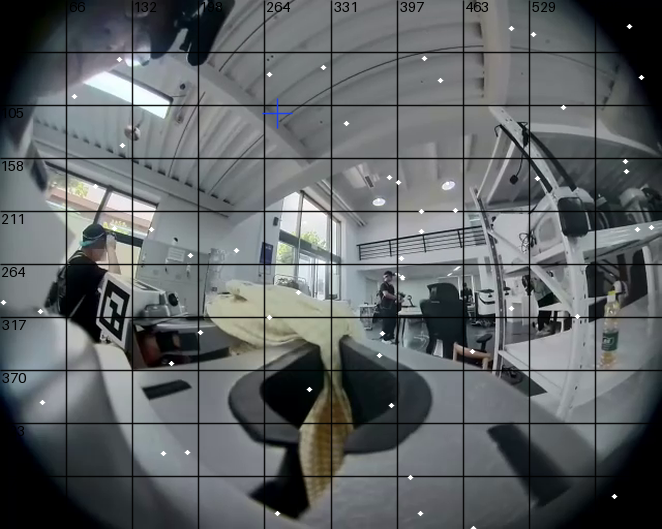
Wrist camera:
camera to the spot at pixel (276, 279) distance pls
360 cm

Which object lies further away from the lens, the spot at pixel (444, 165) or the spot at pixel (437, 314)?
the spot at pixel (444, 165)

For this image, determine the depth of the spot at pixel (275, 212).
363 cm

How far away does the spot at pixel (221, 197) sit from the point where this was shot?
230 cm

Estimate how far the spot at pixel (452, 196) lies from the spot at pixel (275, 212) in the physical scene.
718 cm

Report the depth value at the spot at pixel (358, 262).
748 cm

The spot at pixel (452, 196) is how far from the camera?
563 cm

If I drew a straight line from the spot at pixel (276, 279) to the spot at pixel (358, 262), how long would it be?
467 cm

